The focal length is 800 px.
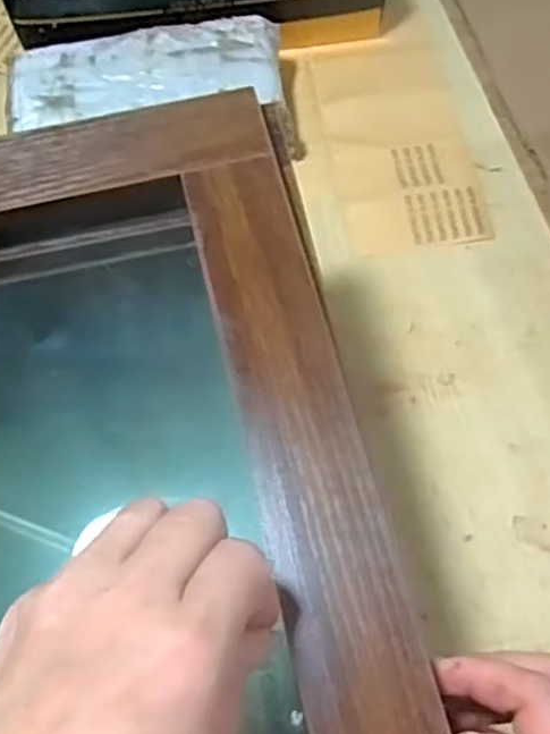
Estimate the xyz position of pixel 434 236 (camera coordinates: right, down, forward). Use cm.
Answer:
(12.3, -10.1, 60.4)

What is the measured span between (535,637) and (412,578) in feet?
0.266

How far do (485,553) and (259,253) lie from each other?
0.263 meters

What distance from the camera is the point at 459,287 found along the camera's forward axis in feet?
1.922

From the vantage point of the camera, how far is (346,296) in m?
0.593

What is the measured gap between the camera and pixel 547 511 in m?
0.514

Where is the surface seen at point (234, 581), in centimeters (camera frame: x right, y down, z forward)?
(-1.2, 6.4, 24.5)

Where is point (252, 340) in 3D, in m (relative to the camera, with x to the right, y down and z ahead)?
(-0.009, -0.011, 0.333)

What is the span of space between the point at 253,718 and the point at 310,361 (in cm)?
13.4

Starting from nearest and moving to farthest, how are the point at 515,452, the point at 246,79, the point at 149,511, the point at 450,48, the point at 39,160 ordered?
the point at 149,511
the point at 39,160
the point at 515,452
the point at 246,79
the point at 450,48

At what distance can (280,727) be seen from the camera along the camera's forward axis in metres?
0.281

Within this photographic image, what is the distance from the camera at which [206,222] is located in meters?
0.364

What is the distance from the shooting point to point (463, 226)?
60.4 cm

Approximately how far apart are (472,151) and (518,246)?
0.315ft

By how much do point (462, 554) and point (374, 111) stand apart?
0.376m

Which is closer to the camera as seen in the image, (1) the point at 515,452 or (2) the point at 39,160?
(2) the point at 39,160

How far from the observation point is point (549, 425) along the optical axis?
0.540 m

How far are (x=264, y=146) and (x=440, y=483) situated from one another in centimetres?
25.5

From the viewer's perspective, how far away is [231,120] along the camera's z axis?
0.392 m

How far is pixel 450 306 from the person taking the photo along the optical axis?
1.900 feet

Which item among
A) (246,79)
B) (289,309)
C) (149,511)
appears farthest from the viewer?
(246,79)

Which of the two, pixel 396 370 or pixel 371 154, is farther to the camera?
pixel 371 154

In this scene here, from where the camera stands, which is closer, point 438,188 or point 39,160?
point 39,160
